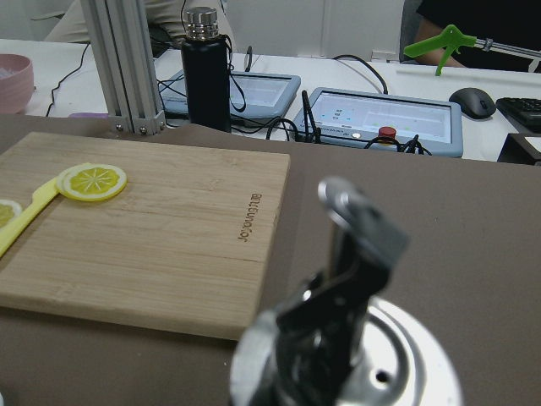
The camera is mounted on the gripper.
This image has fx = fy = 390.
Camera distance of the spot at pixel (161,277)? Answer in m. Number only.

0.303

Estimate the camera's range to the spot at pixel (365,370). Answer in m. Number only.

0.156

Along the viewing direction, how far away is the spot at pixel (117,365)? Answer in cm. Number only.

26.2

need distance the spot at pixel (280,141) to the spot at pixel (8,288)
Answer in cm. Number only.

33.2

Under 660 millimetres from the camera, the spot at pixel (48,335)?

yes

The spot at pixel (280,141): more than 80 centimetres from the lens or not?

no

